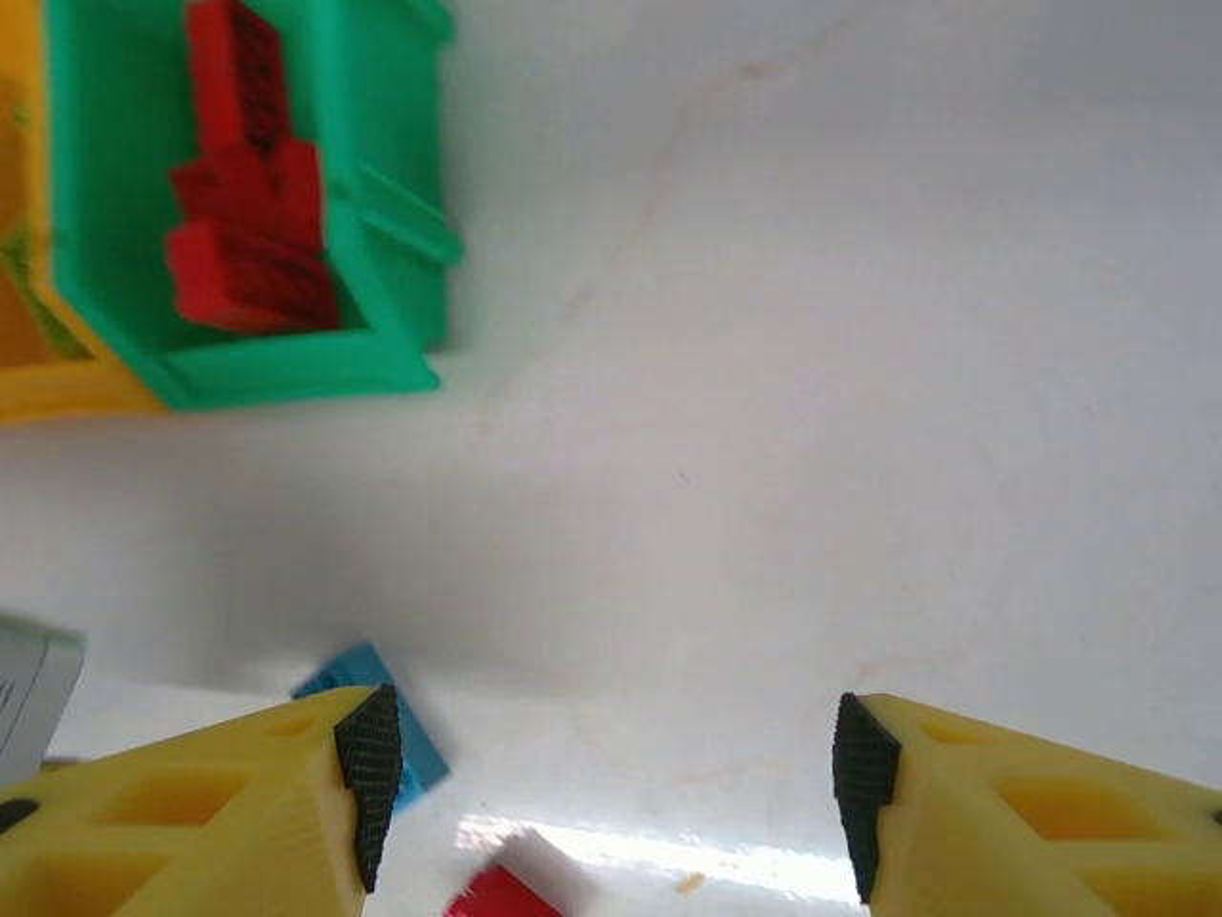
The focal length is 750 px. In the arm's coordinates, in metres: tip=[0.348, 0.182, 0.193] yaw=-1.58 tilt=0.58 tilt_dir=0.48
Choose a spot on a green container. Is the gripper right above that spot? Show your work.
Green container: pixel (358, 56)
Where the gripper would land: (763, 573)
Gap right in the image ≈ -0.117 m
Gap up in the image ≈ 0.165 m
Image right, in the arm's axes = (cos(yaw), sin(yaw)) = (cos(-1.58), sin(-1.58)) = (-0.009, -1.000)
Image up, in the arm's axes = (-sin(yaw), cos(yaw)) = (1.000, -0.009)
Move = gap right × image right + gap up × image up = -0.117 × (-0.009, -1.000) + 0.165 × (1.000, -0.009) = (0.166, 0.116) m
Goal = tip + move = (0.348, 0.182) + (0.166, 0.116) = (0.514, 0.298) m
Distance to move = √(0.166² + 0.116²) = 0.203 m
Lined up (within 0.02 m)? 0.203 ≥ 0.02, so no
